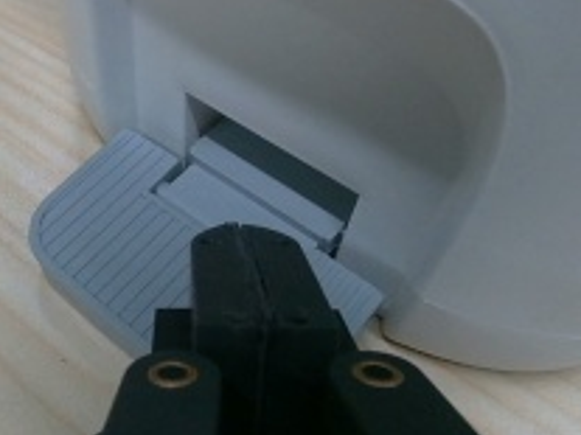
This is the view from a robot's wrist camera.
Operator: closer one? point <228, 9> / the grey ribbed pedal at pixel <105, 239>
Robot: point <228, 9>
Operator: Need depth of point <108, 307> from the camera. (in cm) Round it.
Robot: around 11 cm
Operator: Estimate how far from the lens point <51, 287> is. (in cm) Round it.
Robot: around 12 cm
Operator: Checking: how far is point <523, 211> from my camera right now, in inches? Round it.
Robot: around 3 in
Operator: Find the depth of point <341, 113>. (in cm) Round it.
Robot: around 10 cm
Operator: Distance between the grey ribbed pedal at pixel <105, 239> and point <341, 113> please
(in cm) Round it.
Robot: around 5 cm
